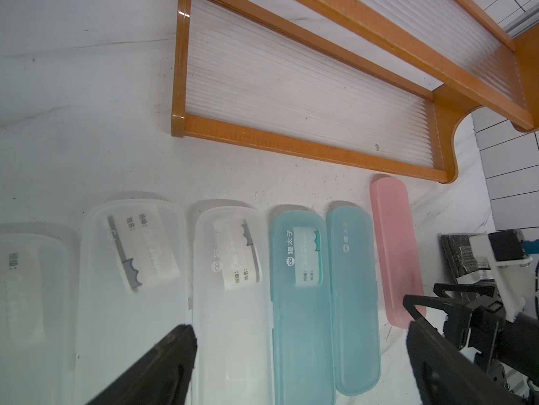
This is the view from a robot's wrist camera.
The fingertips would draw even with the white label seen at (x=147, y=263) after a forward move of 0.10 m.
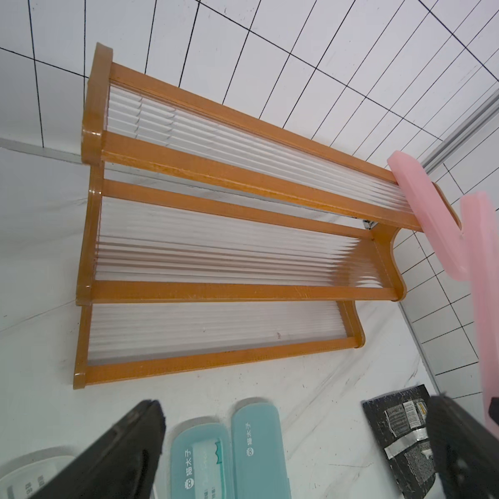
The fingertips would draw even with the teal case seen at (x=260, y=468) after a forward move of 0.16 m.
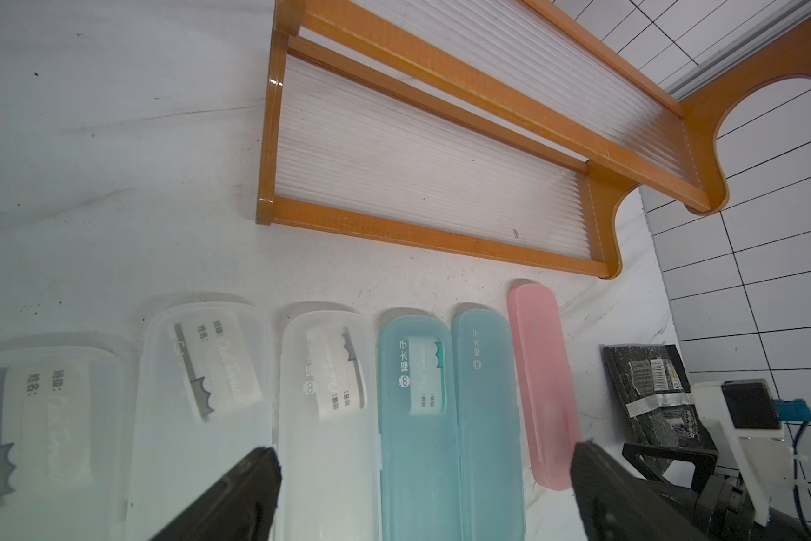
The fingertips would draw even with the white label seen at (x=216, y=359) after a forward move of 0.12 m.
